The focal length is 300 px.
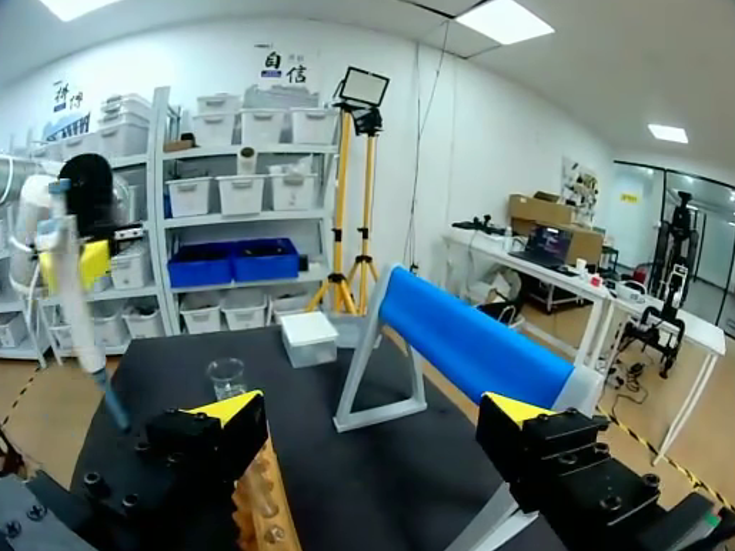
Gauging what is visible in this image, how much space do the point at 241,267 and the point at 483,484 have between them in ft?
5.561

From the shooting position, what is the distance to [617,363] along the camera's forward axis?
1826mm

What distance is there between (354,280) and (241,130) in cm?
146.1

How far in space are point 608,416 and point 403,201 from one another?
2362 millimetres

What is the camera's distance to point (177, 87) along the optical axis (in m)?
1.637

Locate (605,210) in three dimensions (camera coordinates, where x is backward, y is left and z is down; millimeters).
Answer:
(-4034, -4222, -1226)

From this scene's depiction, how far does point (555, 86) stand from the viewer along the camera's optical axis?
2.435 metres

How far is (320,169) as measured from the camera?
7.158ft

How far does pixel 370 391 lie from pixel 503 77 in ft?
11.726

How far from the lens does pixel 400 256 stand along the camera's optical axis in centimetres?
275.5

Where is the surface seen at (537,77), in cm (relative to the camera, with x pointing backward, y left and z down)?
(-239.3, -184.0, -221.4)

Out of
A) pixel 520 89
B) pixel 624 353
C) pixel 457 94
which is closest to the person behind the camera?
pixel 624 353

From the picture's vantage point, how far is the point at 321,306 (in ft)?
7.511

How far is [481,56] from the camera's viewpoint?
227.3 centimetres

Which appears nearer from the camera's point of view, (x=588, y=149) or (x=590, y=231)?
(x=590, y=231)

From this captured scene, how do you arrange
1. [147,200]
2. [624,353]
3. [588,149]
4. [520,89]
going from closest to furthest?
[147,200] → [624,353] → [520,89] → [588,149]

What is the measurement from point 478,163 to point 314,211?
1917mm

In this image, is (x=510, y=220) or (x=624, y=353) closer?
(x=624, y=353)

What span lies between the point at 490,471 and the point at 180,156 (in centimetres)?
195.0

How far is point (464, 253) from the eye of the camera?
2.940 metres

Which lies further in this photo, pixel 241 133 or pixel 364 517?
pixel 241 133

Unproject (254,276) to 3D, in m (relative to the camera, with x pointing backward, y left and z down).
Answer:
(-1.756, 0.690, -0.001)

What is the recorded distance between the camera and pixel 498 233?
2167 mm
